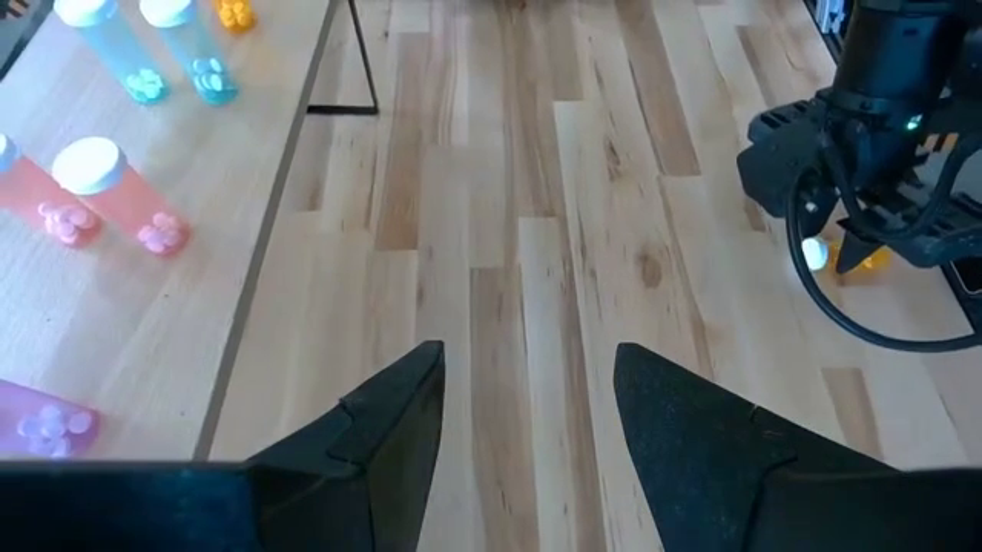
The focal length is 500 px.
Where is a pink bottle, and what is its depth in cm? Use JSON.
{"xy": [94, 174], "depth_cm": 20.8}
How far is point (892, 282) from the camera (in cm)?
41.8
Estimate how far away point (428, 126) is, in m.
0.50
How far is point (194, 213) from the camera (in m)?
0.27
